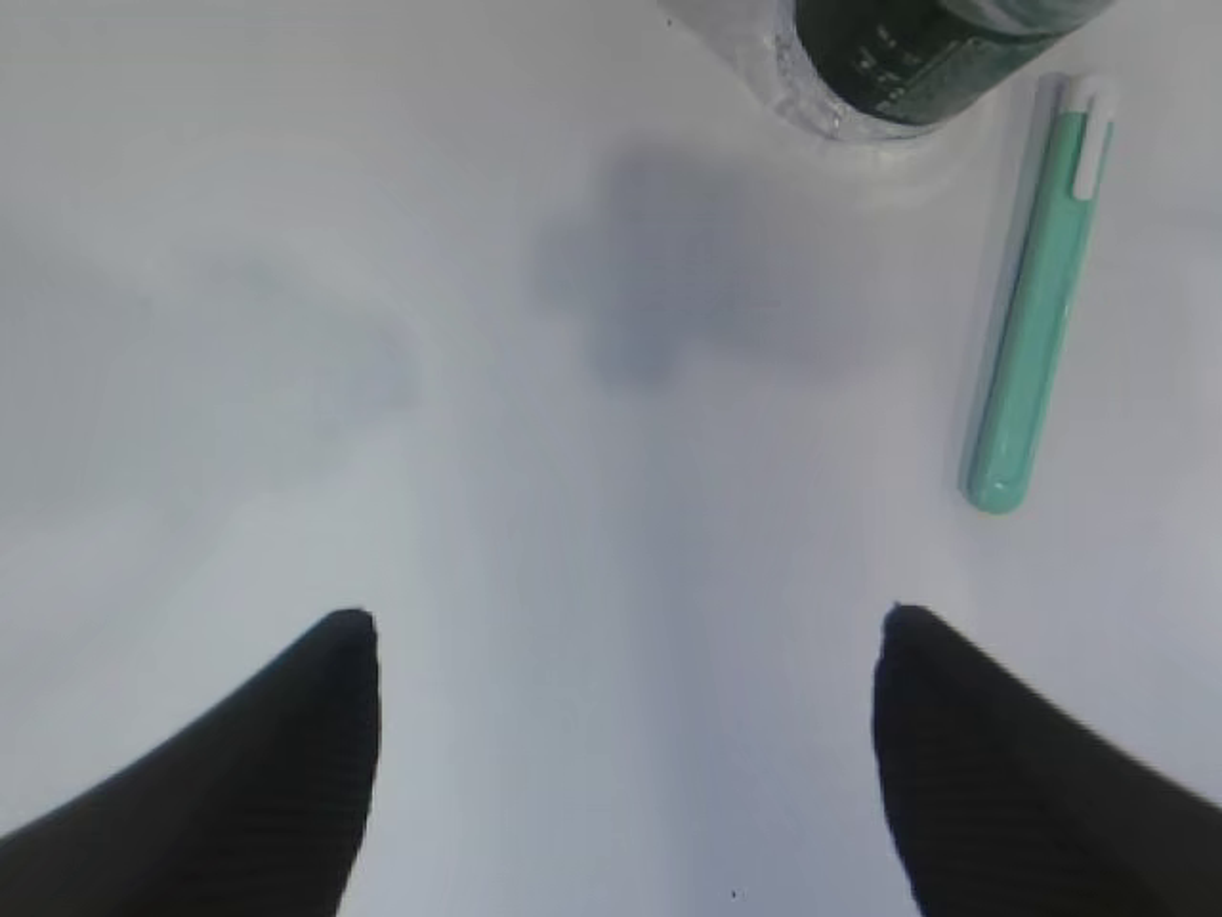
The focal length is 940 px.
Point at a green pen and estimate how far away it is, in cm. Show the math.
Location: (1062, 214)
Endpoints: (990, 513), (1096, 74)
Apparent size = sqrt((1096 - 990)^2 + (513 - 74)^2) = 452 px
Actual size: about 12.8 cm
Depth = focal length * actual size / apparent size = 940 * 12.8 / 452 = 26.6 cm
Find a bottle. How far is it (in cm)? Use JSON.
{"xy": [902, 65], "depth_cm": 21.3}
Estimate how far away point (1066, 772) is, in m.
0.08
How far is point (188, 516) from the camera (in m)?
0.25
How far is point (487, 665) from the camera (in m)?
0.26
